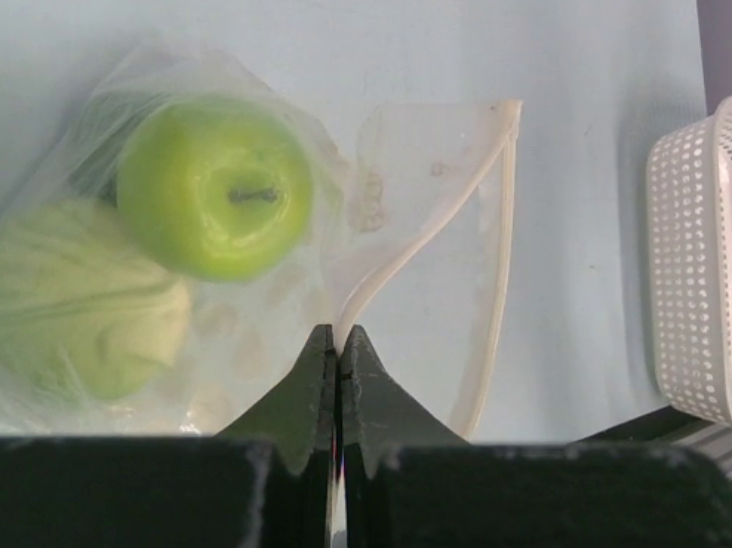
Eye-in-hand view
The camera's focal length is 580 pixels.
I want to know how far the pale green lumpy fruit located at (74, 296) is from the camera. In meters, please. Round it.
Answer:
Somewhere near 0.26 meters.
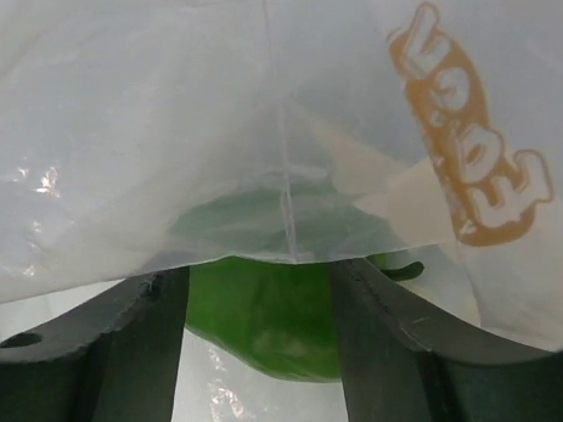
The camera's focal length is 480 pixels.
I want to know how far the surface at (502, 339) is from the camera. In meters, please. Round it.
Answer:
Somewhere near 0.08 meters.
